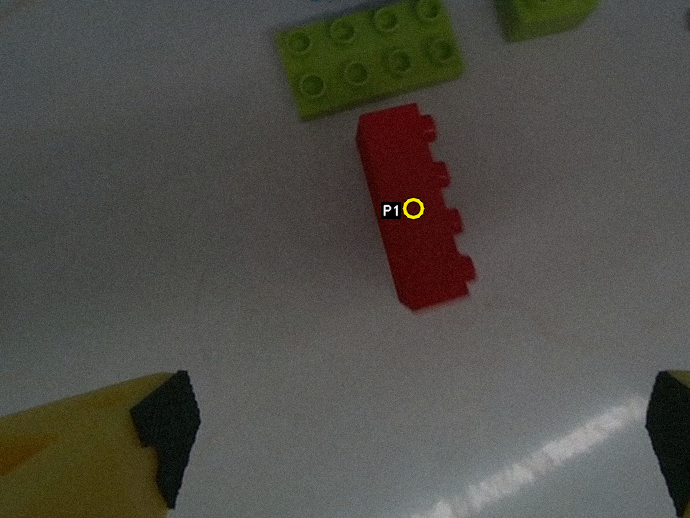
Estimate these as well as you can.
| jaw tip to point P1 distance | 7.2cm. |
